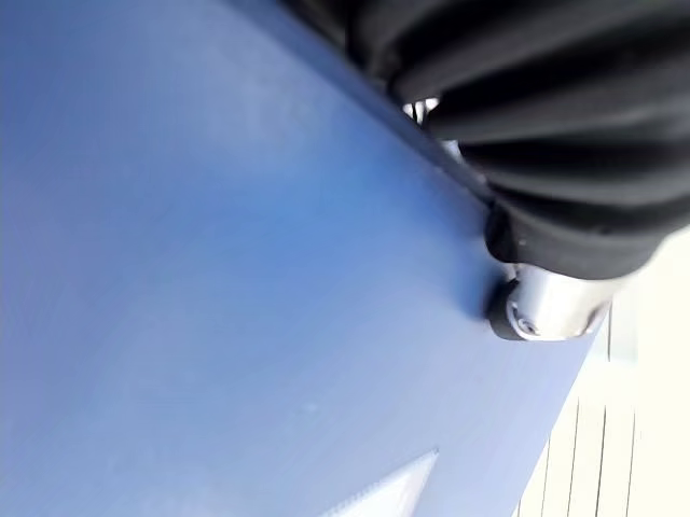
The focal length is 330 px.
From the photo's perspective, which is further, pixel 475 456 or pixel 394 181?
pixel 475 456

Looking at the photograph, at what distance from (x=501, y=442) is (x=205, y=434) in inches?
6.58

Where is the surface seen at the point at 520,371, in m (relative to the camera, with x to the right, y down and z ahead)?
(0.069, 0.043, 0.137)

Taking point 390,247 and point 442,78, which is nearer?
point 442,78

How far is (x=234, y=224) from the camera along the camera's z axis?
0.06 m

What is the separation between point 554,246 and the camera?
2.71 inches

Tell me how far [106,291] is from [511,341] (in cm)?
12.3

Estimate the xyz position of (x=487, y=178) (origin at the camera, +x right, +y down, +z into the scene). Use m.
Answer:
(0.024, -0.017, 0.060)

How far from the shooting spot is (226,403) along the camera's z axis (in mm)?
65

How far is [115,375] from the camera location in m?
0.05

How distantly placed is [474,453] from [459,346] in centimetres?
9.5

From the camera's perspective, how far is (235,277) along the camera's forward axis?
0.06 metres

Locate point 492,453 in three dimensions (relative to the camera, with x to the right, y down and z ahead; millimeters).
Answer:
(74, 100, 176)

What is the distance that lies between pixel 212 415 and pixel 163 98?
57 millimetres

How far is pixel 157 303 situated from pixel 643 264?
0.302 feet

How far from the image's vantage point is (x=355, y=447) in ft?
0.29

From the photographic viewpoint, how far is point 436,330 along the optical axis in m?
0.10

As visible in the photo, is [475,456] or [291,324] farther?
[475,456]

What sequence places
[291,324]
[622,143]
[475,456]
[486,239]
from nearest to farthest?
[622,143] → [291,324] → [486,239] → [475,456]

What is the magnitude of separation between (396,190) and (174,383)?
0.06 m

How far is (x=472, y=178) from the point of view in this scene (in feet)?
0.28

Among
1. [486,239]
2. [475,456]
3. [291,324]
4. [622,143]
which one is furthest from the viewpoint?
[475,456]

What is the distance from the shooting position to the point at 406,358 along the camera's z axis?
93 mm
